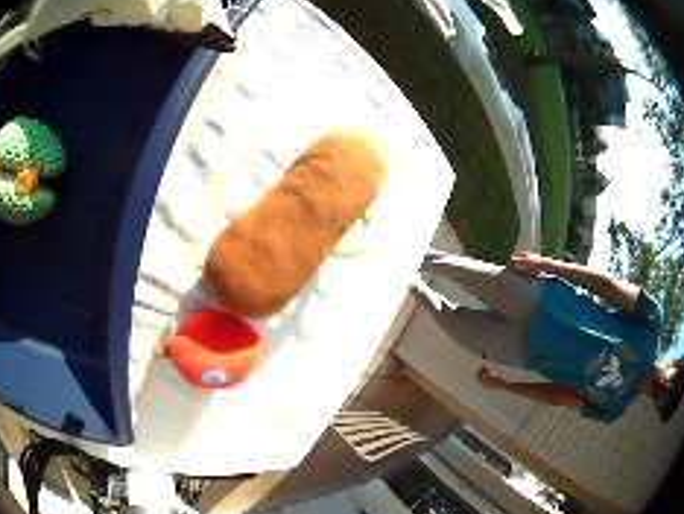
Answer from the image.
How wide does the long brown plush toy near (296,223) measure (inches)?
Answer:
~2.8 inches.
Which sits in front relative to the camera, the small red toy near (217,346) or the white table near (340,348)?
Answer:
The small red toy.
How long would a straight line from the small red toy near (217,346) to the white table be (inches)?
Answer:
~8.2 inches.
